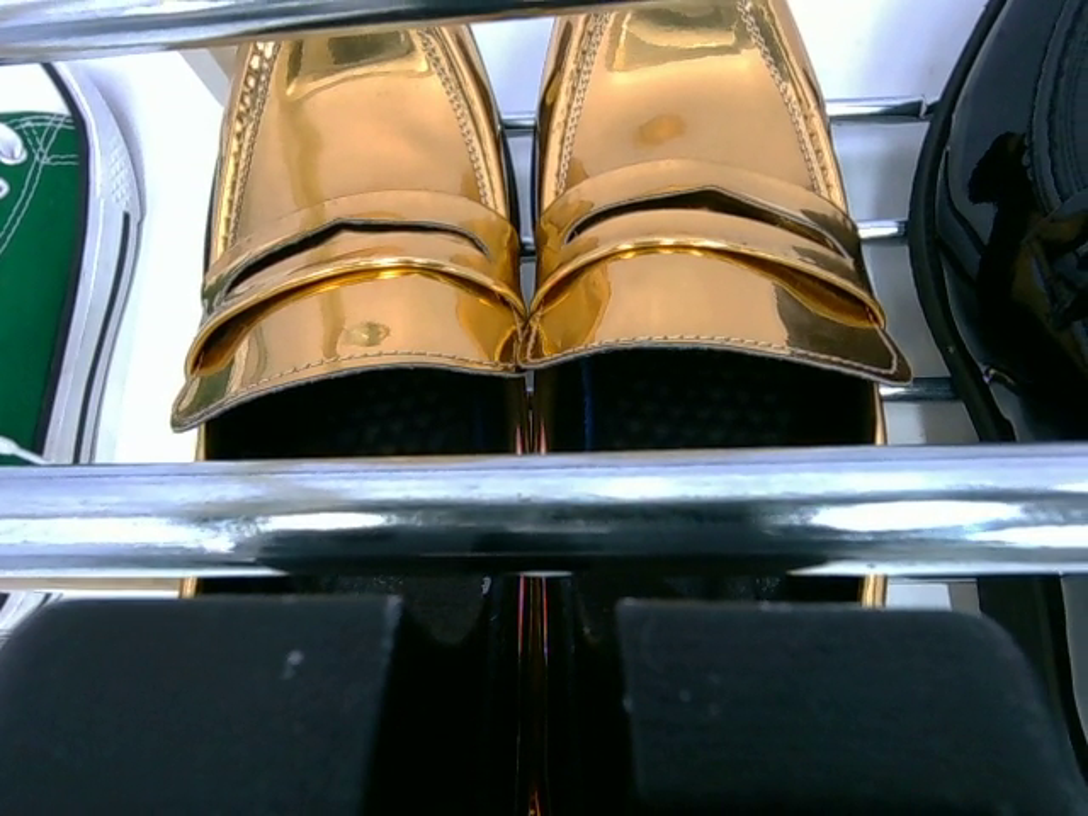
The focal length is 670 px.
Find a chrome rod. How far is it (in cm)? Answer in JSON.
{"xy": [544, 510], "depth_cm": 8.4}
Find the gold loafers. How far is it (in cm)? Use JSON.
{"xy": [680, 238], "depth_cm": 16.0}
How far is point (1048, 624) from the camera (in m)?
0.173
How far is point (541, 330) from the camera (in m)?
0.170
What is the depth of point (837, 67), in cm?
27.8
